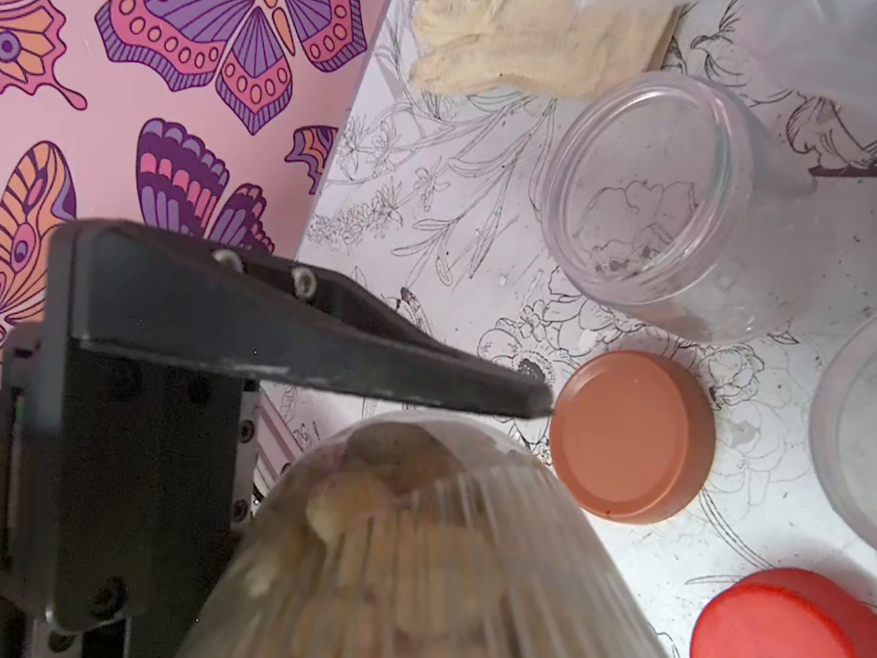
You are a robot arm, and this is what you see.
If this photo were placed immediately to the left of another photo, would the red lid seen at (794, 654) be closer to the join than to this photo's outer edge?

yes

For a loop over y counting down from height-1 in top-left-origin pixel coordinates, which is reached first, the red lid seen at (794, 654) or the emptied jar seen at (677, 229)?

the red lid

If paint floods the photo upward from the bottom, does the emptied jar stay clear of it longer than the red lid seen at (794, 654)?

yes

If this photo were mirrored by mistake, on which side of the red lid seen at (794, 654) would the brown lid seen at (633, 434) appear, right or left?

right

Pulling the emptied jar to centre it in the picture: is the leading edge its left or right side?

left

